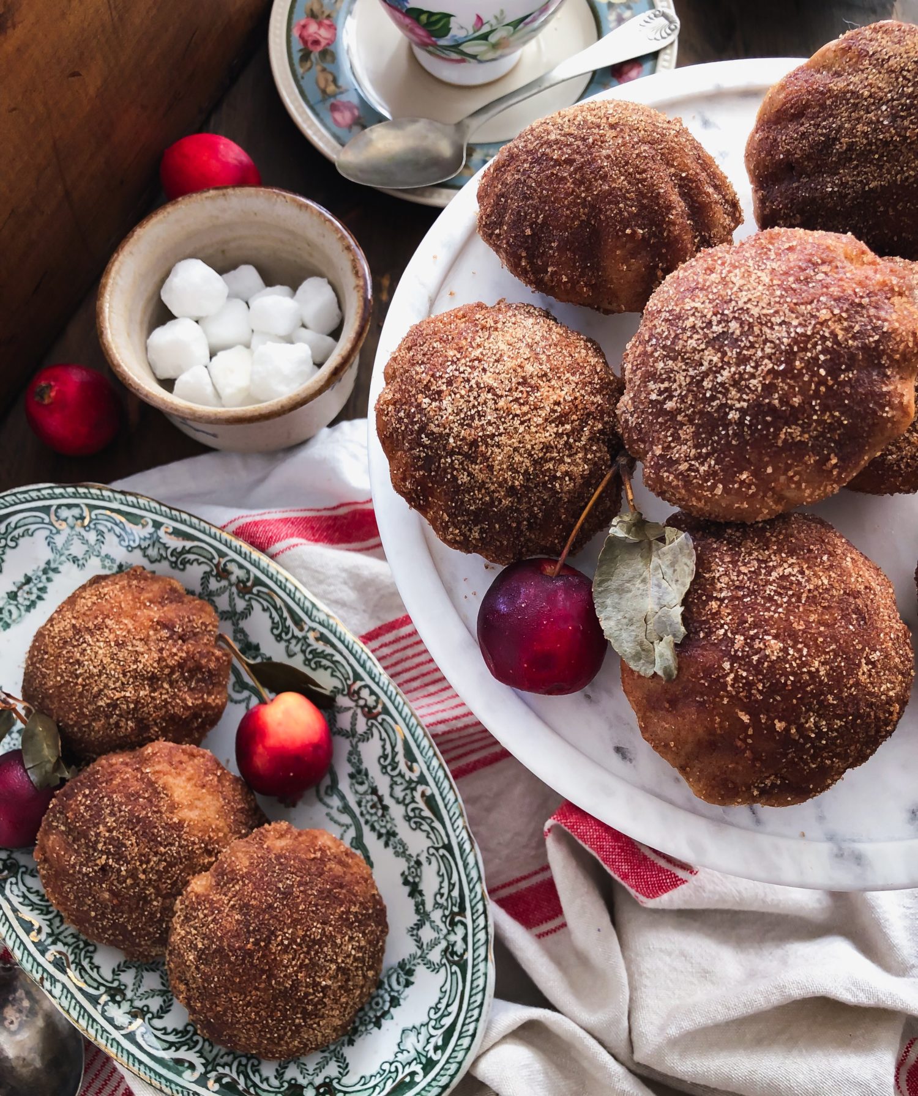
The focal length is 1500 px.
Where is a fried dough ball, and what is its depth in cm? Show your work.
Pixel: (778, 663)
Edge pixels: (723, 806), (828, 525)
Size in pixels = sqrt((828 - 723)^2 + (806 - 525)^2) = 300 px
Actual size ≈ 7.5 cm
Depth = focal length * actual size / size in pixels = 1500 * 7.5 / 300 = 37.5 cm
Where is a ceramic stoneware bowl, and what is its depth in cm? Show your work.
Pixel: (224, 248)
Edge pixels: (138, 226), (349, 392)
Size in pixels = sqrt((349 - 138)^2 + (392 - 226)^2) = 268 px
Actual size ≈ 8.3 cm
Depth = focal length * actual size / size in pixels = 1500 * 8.3 / 268 = 46.5 cm
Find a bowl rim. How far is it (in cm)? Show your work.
Pixel: (253, 410)
Edge pixels: (100, 340), (372, 294)
Size in pixels = sqrt((372 - 100)^2 + (340 - 294)^2) = 276 px
Actual size ≈ 8.2 cm
Depth = focal length * actual size / size in pixels = 1500 * 8.2 / 276 = 44.6 cm
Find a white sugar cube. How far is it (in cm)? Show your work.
Pixel: (279, 369)
Edge pixels: (251, 389), (308, 351)
Size in pixels = sqrt((308 - 251)^2 + (389 - 351)^2) = 69 px
Actual size ≈ 2.1 cm
Depth = focal length * actual size / size in pixels = 1500 * 2.1 / 69 = 45.7 cm
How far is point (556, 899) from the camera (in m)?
0.465
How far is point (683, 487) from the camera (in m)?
0.371
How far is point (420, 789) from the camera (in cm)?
43.8
